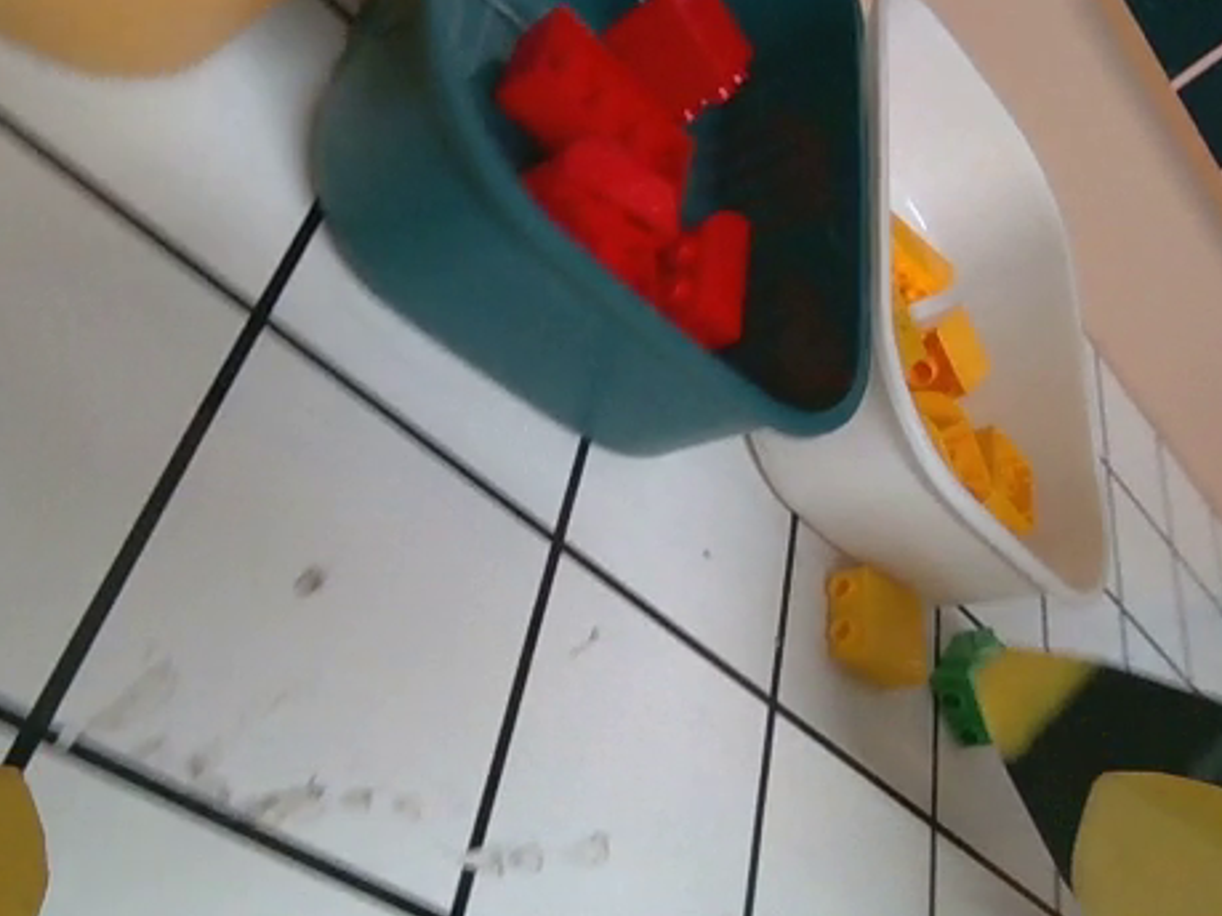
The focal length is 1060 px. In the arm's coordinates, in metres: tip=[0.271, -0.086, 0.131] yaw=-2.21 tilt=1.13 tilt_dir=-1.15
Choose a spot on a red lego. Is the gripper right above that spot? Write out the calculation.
Red lego: at (682, 41)
Spot straight below the gripper: (21, 875)
Error right in the picture ≈ 0.151 m
Error up in the picture ≈ 0.268 m
Picture right, in the arm's axes = (cos(yaw), sin(yaw)) = (cos(-2.21), sin(-2.21)) = (-0.597, -0.803)
Picture up, in the arm's axes = (-sin(yaw), cos(yaw)) = (0.803, -0.597)
Move = error right × picture right + error up × picture up = 0.151 × (-0.597, -0.803) + 0.268 × (0.803, -0.597) = (0.125, -0.281) m
Goal = tip + move = (0.271, -0.086) + (0.125, -0.281) = (0.396, -0.367) m
Distance to move = √(0.125² + (-0.281)²) = 0.308 m
Lined up (within 0.02 m)? 0.308 ≥ 0.02, so no
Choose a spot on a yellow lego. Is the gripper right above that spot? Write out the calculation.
Yellow lego: at (877, 619)
Spot straight below the gripper: (21, 875)
Error right in the picture ≈ 0.262 m
Error up in the picture ≈ 0.091 m
Picture right, in the arm's axes = (cos(yaw), sin(yaw)) = (cos(-2.21), sin(-2.21)) = (-0.597, -0.803)
Picture up, in the arm's axes = (-sin(yaw), cos(yaw)) = (0.803, -0.597)
Move = error right × picture right + error up × picture up = 0.262 × (-0.597, -0.803) + 0.091 × (0.803, -0.597) = (-0.083, -0.265) m
Goal = tip + move = (0.271, -0.086) + (-0.083, -0.265) = (0.188, -0.351) m
Distance to move = √((-0.083)² + (-0.265)²) = 0.278 m
Lined up (within 0.02 m)? 0.278 ≥ 0.02, so no
